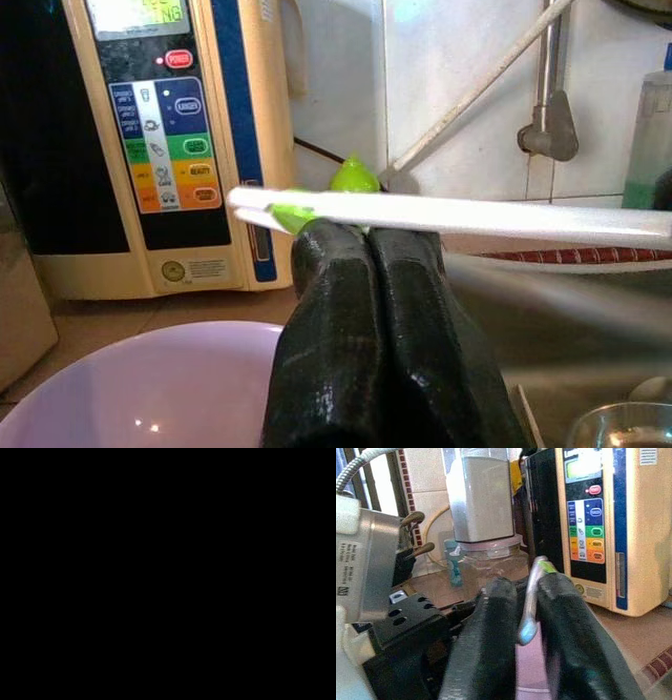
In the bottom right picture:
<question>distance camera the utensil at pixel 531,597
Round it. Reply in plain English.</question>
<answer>From the lens, the utensil at pixel 531,597 is about 10 cm away.</answer>
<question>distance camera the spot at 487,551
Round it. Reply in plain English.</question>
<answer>From the lens, the spot at 487,551 is about 43 cm away.</answer>
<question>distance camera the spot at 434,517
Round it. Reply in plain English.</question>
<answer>From the lens, the spot at 434,517 is about 83 cm away.</answer>
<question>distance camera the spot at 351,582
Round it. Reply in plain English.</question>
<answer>From the lens, the spot at 351,582 is about 8 cm away.</answer>
